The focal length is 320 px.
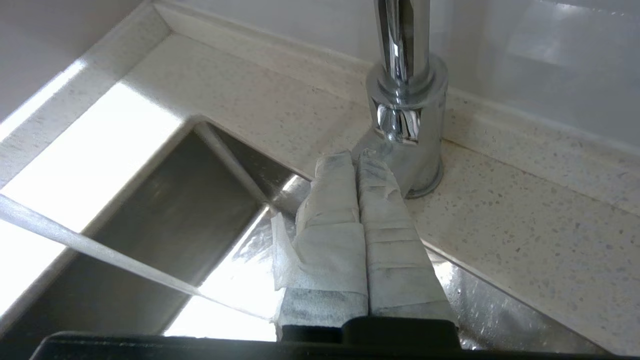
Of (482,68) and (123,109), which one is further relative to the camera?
(123,109)

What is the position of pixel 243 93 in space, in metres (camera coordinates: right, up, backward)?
(-0.087, 0.098, -0.363)

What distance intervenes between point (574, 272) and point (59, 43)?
0.562m

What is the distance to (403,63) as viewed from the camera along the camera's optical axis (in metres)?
0.167

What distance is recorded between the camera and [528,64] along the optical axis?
7.76 inches

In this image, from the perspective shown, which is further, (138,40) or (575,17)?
(138,40)

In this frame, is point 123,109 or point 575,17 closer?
point 575,17

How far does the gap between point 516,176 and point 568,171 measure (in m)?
0.032

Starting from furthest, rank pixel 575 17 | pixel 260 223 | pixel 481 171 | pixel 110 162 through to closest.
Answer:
pixel 260 223, pixel 110 162, pixel 481 171, pixel 575 17

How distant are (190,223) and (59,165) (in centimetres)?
16.4

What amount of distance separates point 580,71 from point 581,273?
0.417 feet

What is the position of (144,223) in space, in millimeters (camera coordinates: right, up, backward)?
(-205, -50, -372)

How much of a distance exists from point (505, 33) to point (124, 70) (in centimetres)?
44.9

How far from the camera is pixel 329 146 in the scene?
0.307 meters

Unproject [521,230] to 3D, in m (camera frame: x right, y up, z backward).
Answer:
(0.142, -0.036, -0.227)

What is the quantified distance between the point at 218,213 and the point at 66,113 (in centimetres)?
22.5

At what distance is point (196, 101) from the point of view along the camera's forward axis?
0.375 meters

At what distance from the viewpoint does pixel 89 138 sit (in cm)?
38.9

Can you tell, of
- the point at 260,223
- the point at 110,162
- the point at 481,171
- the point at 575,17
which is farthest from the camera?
the point at 260,223

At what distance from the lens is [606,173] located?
20.8cm

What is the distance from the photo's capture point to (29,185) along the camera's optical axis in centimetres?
37.6

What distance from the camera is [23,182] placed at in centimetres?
38.0

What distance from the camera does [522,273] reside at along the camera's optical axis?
21.6 centimetres
